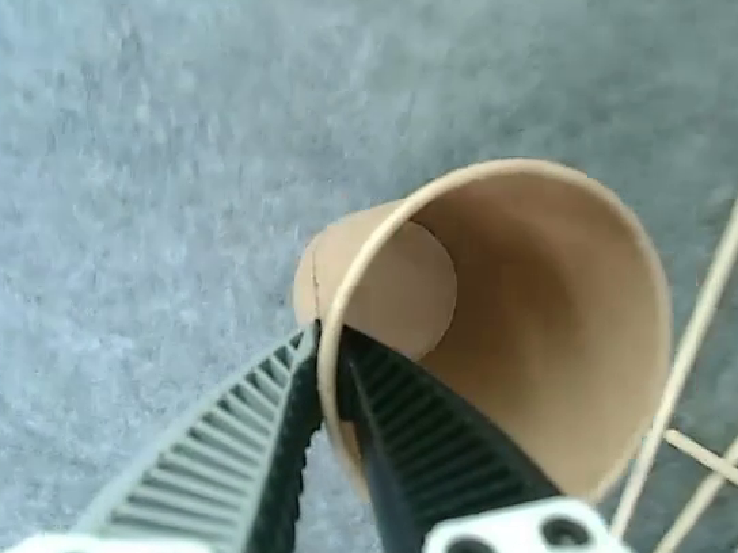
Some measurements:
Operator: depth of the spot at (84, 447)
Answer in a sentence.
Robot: Relative to the camera, the spot at (84, 447) sits at a depth of 26.3 cm.
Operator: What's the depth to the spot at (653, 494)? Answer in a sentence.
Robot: Seen from the camera, the spot at (653, 494) lies at a depth of 24.5 cm.
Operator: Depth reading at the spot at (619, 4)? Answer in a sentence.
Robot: The camera sees the spot at (619, 4) at a depth of 22.8 cm.
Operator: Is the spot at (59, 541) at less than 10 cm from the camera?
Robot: yes
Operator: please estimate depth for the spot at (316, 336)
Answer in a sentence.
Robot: In this image, the depth of the spot at (316, 336) is roughly 12.5 cm.
